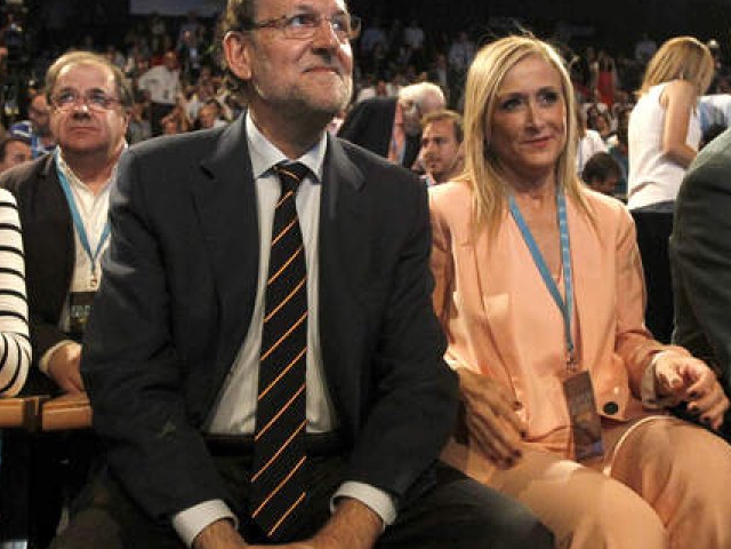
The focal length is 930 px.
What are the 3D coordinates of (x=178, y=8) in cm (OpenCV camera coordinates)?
(-291, -415, 1449)

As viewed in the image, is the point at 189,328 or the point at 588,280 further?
the point at 588,280

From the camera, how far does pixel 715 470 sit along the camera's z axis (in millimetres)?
1498

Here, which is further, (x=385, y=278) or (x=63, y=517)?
(x=63, y=517)

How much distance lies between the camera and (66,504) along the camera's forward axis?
2440mm

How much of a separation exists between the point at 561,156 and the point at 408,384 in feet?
2.28

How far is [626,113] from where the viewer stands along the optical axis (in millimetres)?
10376

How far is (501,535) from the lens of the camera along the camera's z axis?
4.46ft

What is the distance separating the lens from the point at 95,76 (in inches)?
105

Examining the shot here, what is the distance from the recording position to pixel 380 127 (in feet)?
13.1

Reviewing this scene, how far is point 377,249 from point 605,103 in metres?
9.73

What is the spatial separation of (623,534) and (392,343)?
470 millimetres

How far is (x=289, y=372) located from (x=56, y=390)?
82 cm

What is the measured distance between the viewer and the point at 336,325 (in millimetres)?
1492

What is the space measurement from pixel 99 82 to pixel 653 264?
5.22 feet

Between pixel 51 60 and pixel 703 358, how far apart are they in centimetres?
1226

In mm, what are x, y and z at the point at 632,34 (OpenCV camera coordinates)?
(4643, -4164, 15887)

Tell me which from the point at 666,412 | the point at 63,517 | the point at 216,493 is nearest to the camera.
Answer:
the point at 216,493

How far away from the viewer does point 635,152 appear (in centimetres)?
382

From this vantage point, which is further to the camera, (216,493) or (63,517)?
(63,517)

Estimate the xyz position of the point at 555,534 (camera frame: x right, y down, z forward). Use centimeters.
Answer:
(30, 41, 148)

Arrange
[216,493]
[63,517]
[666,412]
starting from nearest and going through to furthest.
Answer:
1. [216,493]
2. [666,412]
3. [63,517]

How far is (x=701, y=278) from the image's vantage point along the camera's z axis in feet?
5.46
